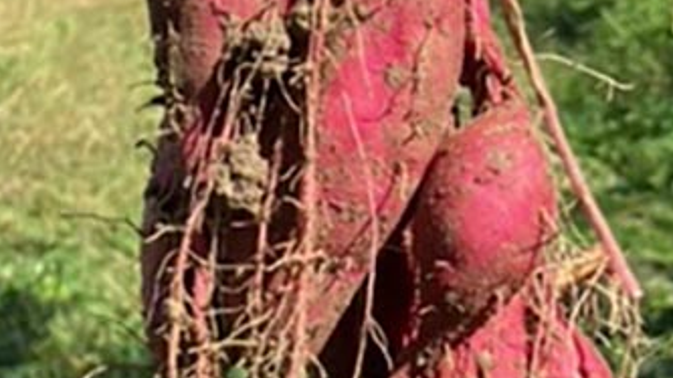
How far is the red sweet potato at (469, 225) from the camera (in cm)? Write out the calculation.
Endpoints: (523, 107), (419, 347)
Actual span ≈ 5.8 cm
Span in the image = sqrt((523 - 419)^2 + (347 - 107)^2) = 262 px
Focal length ≈ 1590 px
Depth = focal length * actual span / span in the image = 1590 * 5.8 / 262 = 35.2 cm
